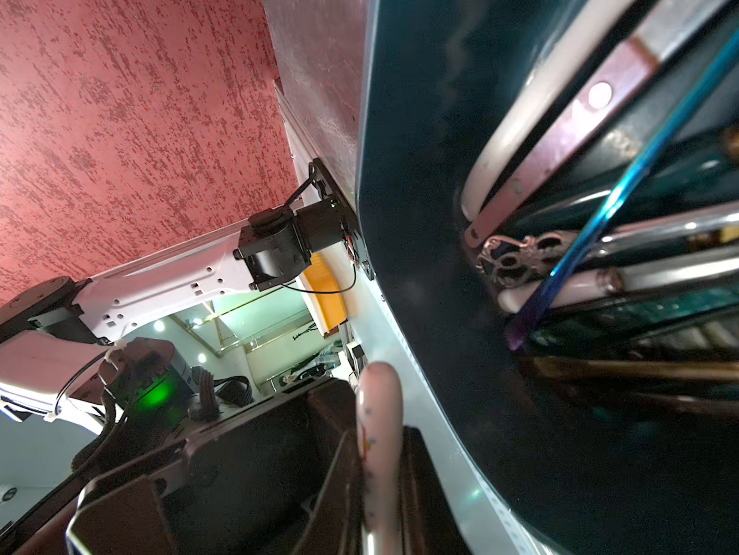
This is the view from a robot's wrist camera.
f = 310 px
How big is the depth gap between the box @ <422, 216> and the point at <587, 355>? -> Approx. 2.0 inches.
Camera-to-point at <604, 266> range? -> Approx. 4.3 inches.
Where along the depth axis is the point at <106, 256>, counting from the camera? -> Approx. 27.5 inches.
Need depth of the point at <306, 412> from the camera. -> Approx. 5.8 inches.
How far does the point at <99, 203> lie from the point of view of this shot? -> Approx. 24.1 inches.
